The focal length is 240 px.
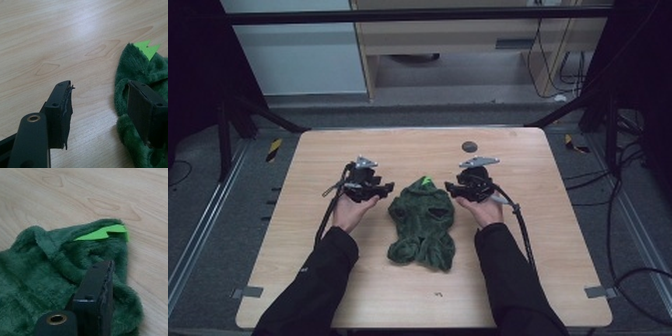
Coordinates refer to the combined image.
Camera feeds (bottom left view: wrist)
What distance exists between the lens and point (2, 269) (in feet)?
0.617

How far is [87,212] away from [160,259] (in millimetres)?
87

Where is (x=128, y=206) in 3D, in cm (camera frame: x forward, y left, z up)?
(22.8, -4.3, 4.4)

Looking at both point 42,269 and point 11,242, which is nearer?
point 42,269

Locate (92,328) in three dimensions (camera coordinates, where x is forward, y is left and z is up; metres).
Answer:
(0.072, -0.003, -0.023)

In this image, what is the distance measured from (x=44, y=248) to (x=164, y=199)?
0.120 m

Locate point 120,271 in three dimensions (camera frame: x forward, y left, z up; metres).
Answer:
(0.177, -0.028, -0.014)

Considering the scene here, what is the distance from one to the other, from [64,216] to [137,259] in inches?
3.45

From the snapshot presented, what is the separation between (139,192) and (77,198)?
0.205 feet

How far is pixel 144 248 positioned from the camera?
0.636 ft

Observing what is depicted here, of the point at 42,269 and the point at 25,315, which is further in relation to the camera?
the point at 42,269

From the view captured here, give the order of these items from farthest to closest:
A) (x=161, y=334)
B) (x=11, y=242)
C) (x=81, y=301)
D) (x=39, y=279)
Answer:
(x=11, y=242) > (x=39, y=279) > (x=161, y=334) > (x=81, y=301)

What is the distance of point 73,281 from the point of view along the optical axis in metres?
0.171

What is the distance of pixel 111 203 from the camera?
0.236m

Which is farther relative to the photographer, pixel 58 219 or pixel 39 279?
pixel 58 219

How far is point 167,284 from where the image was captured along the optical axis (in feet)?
0.552

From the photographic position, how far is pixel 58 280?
6.97 inches

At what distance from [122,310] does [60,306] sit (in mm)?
42

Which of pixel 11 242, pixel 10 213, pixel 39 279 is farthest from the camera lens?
pixel 10 213

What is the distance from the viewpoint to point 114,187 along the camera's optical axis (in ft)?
0.821

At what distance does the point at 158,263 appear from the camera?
18.1 cm

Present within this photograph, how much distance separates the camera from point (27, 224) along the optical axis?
0.797 ft

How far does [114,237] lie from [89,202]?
0.076 meters
